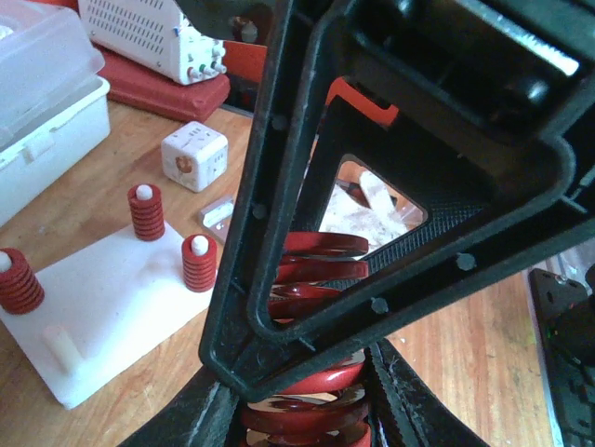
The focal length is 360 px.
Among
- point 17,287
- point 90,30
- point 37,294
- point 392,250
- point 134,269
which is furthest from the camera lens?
point 90,30

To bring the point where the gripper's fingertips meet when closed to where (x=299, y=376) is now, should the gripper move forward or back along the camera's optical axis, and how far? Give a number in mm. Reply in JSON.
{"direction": "back", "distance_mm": 36}

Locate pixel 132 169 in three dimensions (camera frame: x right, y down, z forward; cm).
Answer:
(-21.4, -7.4, 45.1)

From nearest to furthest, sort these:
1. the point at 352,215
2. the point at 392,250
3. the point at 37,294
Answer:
the point at 392,250, the point at 37,294, the point at 352,215

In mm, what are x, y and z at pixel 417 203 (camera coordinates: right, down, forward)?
(37, -8, 116)

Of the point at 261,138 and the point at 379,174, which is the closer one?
the point at 261,138

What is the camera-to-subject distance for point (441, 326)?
0.385m

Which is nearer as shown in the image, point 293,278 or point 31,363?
point 293,278

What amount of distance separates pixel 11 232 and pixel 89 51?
21.4 cm

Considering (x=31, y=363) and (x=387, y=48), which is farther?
(x=31, y=363)

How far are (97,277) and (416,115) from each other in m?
0.346

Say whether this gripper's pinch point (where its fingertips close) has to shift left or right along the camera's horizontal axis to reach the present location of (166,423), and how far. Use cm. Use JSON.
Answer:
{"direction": "left", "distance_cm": 2.2}

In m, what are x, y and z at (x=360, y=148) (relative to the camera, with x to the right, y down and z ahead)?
(0.019, -0.026, 0.121)

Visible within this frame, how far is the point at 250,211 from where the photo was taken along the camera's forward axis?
0.209 feet

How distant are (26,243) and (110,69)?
0.292 metres

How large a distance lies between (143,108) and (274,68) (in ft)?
1.791

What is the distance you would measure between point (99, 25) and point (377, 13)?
62.0 cm

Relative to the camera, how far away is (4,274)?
26.2cm

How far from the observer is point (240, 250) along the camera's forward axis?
0.065m

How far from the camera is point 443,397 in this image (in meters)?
0.333

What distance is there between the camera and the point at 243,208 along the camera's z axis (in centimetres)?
6.2

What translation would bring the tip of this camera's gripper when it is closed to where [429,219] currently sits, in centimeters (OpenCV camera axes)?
(3.9, -3.6, 1.9)

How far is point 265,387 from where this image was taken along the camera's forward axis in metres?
0.063

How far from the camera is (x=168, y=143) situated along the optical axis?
0.411 m

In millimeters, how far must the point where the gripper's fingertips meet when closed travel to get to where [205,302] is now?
262

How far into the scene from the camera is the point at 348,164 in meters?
0.541

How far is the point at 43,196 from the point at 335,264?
0.428m
